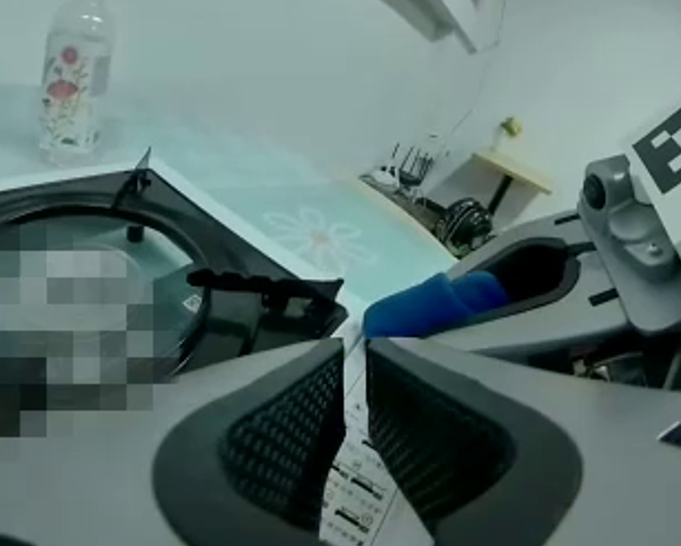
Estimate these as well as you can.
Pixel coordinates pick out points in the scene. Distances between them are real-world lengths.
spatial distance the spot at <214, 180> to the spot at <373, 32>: 1284 millimetres.
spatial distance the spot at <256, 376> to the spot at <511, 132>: 2810 millimetres.
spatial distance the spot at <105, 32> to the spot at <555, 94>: 2817 millimetres.
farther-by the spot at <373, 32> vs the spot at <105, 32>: 982 millimetres.
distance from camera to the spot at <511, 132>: 2289 millimetres.
